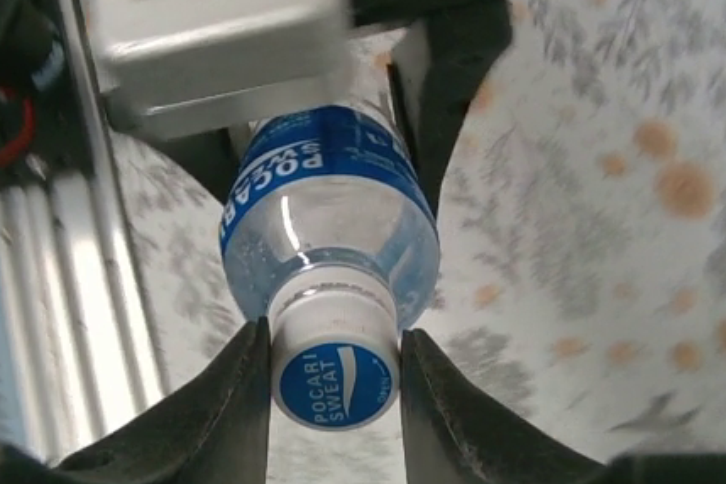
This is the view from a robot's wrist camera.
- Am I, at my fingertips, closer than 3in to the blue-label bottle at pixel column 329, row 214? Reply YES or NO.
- YES
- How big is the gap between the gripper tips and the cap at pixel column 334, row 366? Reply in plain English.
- Straight-line range from the fingertips to the cap at pixel column 334, row 366: 0.7cm.
